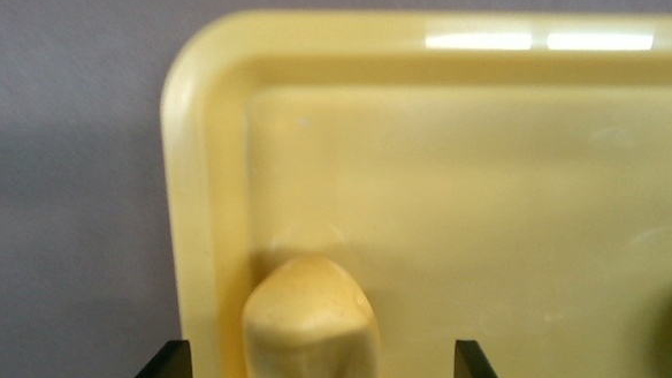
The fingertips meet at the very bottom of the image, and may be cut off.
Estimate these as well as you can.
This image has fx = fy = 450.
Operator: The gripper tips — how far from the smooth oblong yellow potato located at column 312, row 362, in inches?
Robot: 0.3 in.
